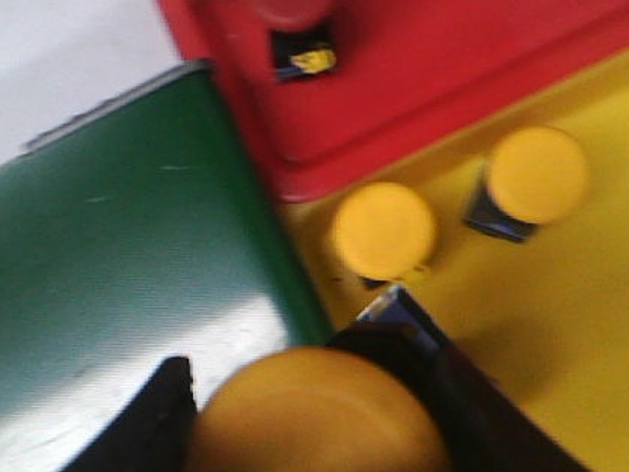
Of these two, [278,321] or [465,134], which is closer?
[278,321]

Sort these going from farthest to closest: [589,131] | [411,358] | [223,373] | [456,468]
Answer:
[589,131] > [223,373] > [411,358] > [456,468]

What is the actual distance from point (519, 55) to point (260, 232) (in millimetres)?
163

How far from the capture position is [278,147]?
0.358 metres

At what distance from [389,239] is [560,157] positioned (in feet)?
0.232

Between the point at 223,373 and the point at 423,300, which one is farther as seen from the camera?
the point at 423,300

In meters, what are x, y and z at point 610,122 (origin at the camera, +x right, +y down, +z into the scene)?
(0.141, -0.054, 0.356)

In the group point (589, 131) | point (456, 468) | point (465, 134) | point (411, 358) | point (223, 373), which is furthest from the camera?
point (589, 131)

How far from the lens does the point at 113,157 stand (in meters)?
0.297

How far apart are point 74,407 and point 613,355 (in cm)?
23.5

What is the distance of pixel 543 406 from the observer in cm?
34.4

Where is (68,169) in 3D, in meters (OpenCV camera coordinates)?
(-0.099, -0.027, 0.297)

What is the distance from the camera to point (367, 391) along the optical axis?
0.096 metres

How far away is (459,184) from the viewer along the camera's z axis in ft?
1.163

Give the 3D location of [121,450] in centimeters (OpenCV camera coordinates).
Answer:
(-2.2, 2.4, 8.6)

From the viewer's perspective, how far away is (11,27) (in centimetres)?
37.8

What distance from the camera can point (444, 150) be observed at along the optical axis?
0.339m

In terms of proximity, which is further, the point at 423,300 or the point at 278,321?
the point at 423,300

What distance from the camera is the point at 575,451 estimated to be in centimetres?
34.2

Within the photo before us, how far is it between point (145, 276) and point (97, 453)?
8.32 inches

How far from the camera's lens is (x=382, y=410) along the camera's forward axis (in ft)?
0.309

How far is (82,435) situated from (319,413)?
220 mm
